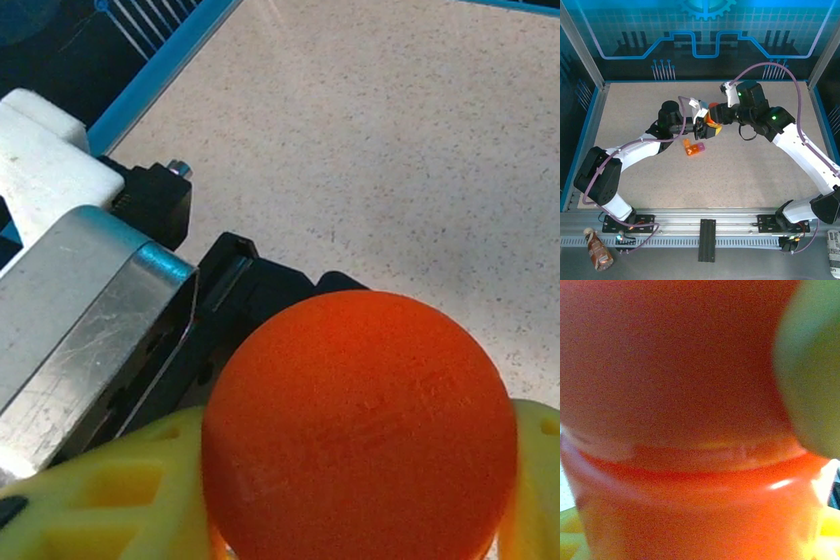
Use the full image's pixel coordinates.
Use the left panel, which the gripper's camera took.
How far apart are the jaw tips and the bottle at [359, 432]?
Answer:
~1.9 centimeters
